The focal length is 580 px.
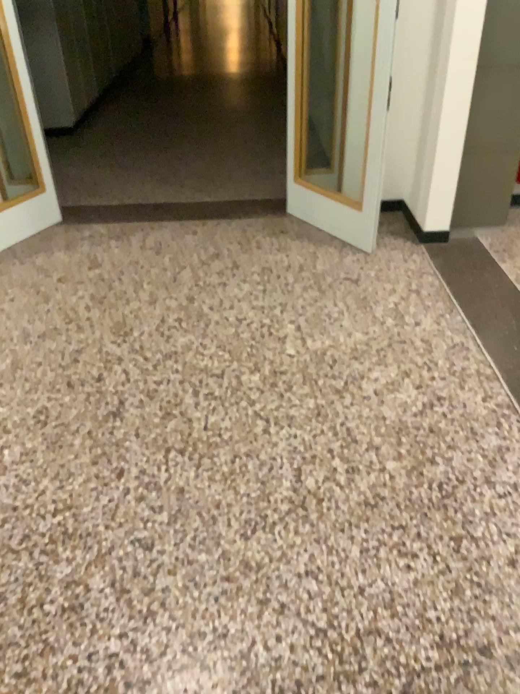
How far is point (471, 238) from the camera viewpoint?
158 inches

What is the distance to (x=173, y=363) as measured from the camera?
9.58 ft

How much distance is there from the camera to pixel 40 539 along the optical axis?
2084mm

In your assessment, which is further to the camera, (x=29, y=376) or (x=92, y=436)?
(x=29, y=376)

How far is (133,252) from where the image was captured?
13.1 ft

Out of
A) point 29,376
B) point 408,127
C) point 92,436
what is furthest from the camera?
point 408,127

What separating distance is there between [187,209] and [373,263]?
5.32ft

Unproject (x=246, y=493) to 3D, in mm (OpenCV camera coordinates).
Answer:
(-47, 589, 2236)

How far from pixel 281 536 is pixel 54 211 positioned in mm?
3235

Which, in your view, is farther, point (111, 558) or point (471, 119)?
point (471, 119)

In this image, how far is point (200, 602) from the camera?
1.87 meters

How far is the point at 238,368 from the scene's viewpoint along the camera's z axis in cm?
287

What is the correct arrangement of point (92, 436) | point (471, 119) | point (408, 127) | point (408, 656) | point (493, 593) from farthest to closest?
point (408, 127)
point (471, 119)
point (92, 436)
point (493, 593)
point (408, 656)

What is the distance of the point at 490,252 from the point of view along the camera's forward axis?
3.83 m

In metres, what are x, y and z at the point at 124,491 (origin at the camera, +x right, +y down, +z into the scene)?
(-0.52, 0.58, 2.26)

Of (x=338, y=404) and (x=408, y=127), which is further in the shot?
(x=408, y=127)

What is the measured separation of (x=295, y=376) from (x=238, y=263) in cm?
124

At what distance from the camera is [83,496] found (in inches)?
88.2

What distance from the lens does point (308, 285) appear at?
11.6 ft

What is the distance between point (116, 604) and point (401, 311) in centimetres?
211

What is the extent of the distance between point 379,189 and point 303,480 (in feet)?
7.74

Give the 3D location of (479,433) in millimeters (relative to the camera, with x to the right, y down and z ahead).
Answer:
(926, 395, 2449)

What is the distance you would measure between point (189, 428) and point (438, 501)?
1.06 meters
